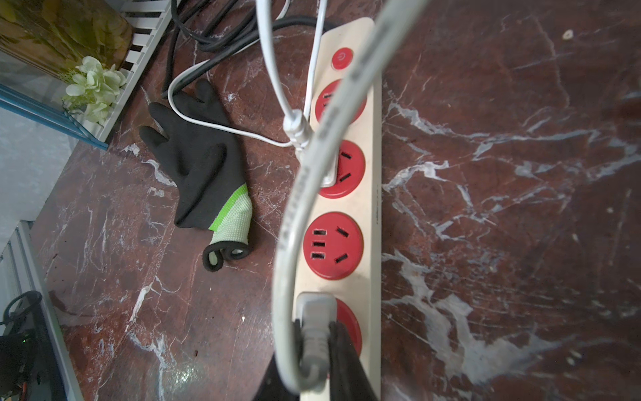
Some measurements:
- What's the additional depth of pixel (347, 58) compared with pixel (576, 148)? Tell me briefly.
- Approximately 4.3 cm.
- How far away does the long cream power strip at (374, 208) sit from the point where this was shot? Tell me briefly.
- Maybe 13.5 cm.
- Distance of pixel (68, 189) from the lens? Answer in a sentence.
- It's roughly 40.1 cm from the lens.
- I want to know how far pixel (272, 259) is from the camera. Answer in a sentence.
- Pixel (272, 259) sits about 18.2 cm away.
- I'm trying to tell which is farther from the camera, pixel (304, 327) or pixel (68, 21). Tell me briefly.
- pixel (68, 21)
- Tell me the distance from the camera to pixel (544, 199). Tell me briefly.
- 11.9 cm from the camera.
